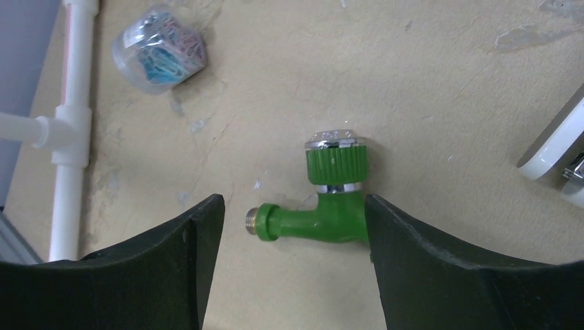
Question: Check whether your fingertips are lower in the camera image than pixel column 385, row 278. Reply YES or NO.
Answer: NO

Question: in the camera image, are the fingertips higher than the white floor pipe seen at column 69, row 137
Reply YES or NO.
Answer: NO

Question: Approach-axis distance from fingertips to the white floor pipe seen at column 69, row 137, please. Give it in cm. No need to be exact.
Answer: 15

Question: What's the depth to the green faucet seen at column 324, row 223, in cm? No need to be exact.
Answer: 19

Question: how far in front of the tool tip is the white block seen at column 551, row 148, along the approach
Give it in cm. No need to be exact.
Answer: 1

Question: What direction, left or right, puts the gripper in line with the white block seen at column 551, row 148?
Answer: right

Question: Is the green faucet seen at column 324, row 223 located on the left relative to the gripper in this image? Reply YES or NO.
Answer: NO

